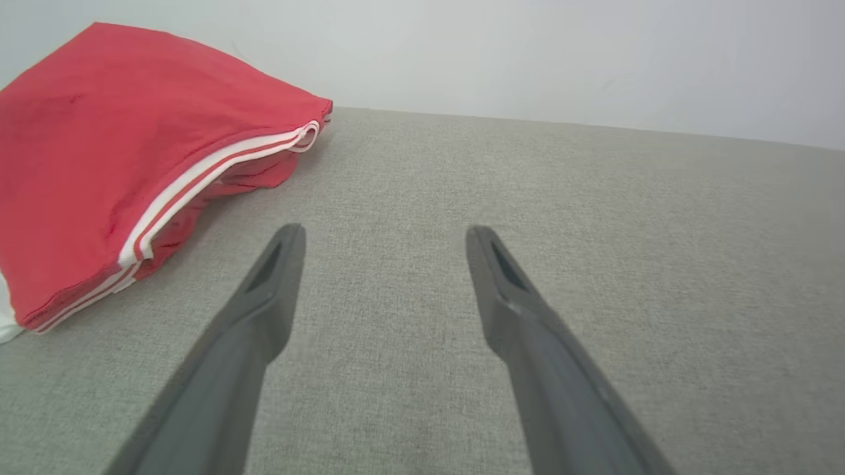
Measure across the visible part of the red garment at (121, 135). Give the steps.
Real span ≈ 14.2 cm
Opposite edges: (60, 48), (189, 233)
Span in pixels = sqrt((189 - 60)^2 + (233 - 48)^2) = 226 px
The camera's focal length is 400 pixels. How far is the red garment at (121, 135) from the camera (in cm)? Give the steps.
Distance = focal length * real span / span in pixels = 400 * 14.2 / 226 = 25.1 cm
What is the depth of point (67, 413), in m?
0.182
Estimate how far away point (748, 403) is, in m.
0.182
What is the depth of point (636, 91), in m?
0.604
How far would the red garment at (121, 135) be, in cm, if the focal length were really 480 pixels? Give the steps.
Distance = focal length * real span / span in pixels = 480 * 14.2 / 226 = 30.2 cm
